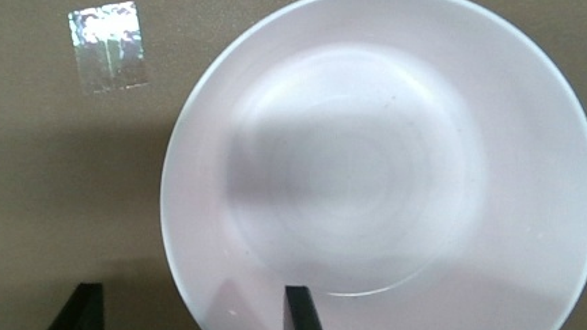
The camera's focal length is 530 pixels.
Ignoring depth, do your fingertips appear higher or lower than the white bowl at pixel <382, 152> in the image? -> The fingertips are lower in the image.
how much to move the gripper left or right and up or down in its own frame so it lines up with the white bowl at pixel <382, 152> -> It's 65 millimeters to the right and 46 millimeters up in the gripper's frame.
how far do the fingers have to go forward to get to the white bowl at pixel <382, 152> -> It's 25 millimeters.
